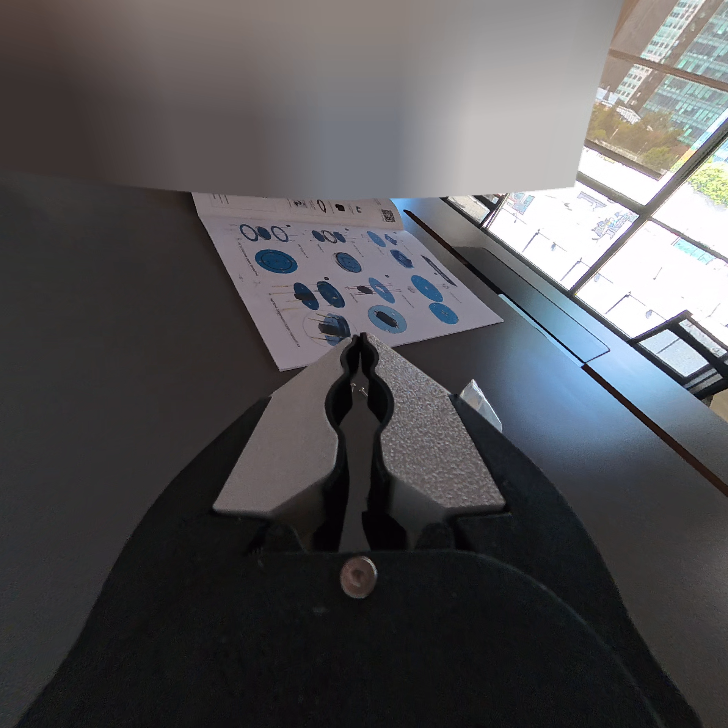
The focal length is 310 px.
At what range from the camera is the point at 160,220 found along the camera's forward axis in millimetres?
278

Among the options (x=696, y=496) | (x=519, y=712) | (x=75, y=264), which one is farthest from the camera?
(x=696, y=496)

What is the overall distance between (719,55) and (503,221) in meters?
1.697

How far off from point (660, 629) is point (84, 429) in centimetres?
32.9

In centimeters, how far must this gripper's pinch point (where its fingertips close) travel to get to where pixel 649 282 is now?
357.4

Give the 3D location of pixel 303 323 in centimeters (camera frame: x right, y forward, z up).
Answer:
(-4.9, 24.8, 3.3)

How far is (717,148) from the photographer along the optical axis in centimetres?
219.8

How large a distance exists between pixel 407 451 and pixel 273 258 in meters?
0.272

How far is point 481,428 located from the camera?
84 mm

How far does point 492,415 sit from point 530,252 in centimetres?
376.9

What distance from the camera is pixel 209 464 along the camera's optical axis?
0.074 metres

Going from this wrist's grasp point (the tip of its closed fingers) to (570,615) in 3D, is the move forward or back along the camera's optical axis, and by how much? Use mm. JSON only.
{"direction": "back", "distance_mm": 107}

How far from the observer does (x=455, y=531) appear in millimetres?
61

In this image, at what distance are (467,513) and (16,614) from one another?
6.05 inches

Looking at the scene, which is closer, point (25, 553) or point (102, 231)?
point (25, 553)

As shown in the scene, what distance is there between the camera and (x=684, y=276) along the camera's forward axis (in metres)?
2.469

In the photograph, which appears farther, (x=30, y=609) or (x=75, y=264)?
(x=75, y=264)

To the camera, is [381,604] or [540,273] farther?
[540,273]

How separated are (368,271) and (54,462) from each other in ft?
0.964

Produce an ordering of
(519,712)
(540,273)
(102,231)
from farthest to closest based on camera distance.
(540,273), (102,231), (519,712)

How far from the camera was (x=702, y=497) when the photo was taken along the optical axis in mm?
272

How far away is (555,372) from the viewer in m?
0.333

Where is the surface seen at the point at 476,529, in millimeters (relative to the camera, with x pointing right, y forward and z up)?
(22, 60, -33)

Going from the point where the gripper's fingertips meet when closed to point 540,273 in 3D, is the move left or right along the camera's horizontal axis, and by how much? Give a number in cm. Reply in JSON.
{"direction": "right", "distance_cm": 188.7}

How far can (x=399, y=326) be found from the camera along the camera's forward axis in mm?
292

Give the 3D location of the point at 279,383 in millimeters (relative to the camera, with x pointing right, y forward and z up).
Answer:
(-56, 202, -13)

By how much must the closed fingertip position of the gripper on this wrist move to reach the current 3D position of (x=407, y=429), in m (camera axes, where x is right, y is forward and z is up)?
(0.013, -0.070, -0.031)
